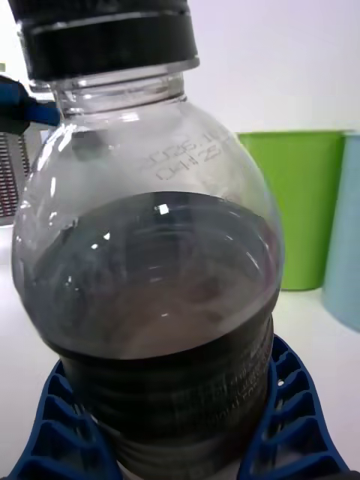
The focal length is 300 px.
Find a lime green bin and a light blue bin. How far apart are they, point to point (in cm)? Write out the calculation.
Lime green bin: pixel (304, 177), depth ≈ 37.1 cm
Light blue bin: pixel (341, 287), depth ≈ 35.4 cm
Gap across the image ≈ 14.2 cm
Depth gap = 37.1 − 35.4 = 1.7 cm
Distance = √(gap across the image² + depth gap²) = √(14.2² + 1.7²) = 14.3 cm
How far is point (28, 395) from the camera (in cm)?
26.5
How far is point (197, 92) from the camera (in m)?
0.787
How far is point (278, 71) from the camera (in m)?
0.580
